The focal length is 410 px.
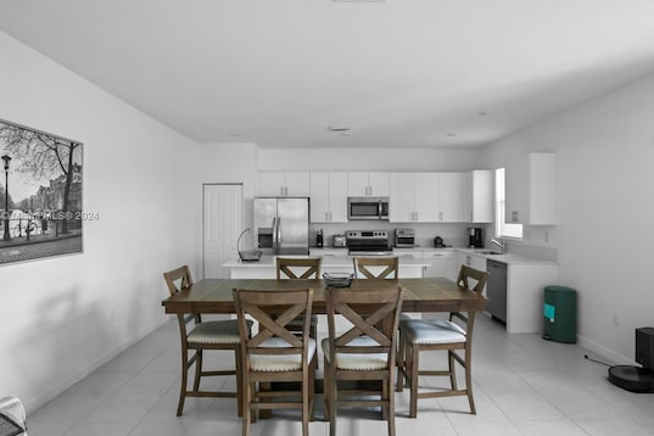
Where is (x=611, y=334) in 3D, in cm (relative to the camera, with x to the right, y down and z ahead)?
(288, 117, 412)

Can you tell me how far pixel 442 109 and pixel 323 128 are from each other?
1789 mm

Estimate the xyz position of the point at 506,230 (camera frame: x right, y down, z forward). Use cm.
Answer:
(294, 21, 670)

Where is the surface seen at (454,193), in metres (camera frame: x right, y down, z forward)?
(2.31, -0.45, 7.39)

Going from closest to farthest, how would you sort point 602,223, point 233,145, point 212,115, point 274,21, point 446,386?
point 274,21
point 446,386
point 602,223
point 212,115
point 233,145

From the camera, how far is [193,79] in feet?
12.3

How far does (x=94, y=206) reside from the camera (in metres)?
3.91

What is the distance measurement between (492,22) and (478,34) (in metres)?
0.18

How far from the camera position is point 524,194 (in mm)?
5316

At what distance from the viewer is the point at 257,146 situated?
7.43m

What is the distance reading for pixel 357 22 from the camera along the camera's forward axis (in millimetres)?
2630

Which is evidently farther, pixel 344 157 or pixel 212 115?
pixel 344 157

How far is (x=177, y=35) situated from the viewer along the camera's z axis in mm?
2829

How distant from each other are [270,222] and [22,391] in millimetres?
4344

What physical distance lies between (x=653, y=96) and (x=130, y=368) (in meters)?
5.41

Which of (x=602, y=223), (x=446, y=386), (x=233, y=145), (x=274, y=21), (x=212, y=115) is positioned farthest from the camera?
(x=233, y=145)

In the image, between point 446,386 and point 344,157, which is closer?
point 446,386

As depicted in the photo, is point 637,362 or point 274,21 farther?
point 637,362

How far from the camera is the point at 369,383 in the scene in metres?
3.39

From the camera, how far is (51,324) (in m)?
3.30

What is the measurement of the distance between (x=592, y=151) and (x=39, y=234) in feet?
17.3

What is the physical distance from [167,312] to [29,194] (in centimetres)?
135

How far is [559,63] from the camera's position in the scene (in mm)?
3337
